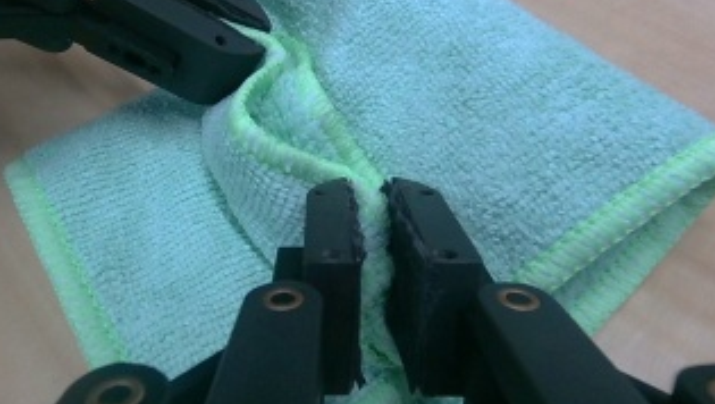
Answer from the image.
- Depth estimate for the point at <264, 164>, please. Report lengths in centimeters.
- 10.0 centimeters or so.
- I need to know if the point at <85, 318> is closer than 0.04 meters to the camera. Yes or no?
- No.
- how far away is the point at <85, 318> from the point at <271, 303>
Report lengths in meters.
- Around 0.060 meters.
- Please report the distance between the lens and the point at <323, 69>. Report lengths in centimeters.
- I'd estimate 11.5 centimeters.
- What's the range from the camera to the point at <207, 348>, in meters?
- Approximately 0.095 meters.
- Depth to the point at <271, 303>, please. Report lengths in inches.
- 2.6 inches.
